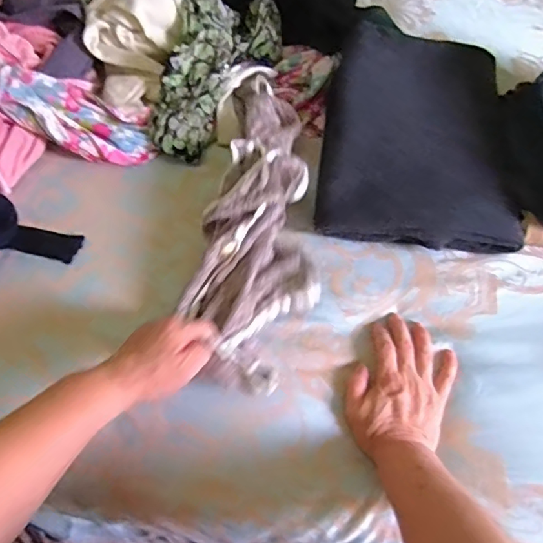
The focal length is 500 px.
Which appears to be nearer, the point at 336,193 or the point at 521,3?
the point at 336,193

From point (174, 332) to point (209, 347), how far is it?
42 mm

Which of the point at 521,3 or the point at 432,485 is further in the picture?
the point at 521,3

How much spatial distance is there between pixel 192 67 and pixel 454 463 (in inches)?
24.62

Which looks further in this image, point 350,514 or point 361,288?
point 361,288

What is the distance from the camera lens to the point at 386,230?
0.633m

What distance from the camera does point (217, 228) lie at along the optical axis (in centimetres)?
62.4

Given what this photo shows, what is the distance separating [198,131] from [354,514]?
52.1 cm

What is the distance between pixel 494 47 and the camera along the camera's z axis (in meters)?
0.885

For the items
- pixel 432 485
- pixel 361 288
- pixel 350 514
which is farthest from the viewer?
pixel 361 288

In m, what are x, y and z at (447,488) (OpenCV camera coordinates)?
(0.150, 0.184, 0.427)

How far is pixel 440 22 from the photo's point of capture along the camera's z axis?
89.7 cm

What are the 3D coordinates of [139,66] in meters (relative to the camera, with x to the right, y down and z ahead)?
(-0.204, -0.316, 0.776)

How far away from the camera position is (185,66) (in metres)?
0.732

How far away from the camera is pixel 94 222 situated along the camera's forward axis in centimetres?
66.7

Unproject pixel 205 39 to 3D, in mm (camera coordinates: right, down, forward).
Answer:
(-95, -336, 729)

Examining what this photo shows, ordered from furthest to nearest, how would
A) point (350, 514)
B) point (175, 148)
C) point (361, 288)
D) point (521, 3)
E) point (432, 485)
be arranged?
1. point (521, 3)
2. point (175, 148)
3. point (361, 288)
4. point (350, 514)
5. point (432, 485)

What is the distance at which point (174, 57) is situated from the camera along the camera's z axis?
27.50 inches

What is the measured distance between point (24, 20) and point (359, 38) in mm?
507

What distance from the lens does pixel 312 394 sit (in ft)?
1.872

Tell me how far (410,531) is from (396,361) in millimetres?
184

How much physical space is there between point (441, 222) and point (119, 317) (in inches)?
16.37

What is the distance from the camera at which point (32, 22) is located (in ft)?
2.520
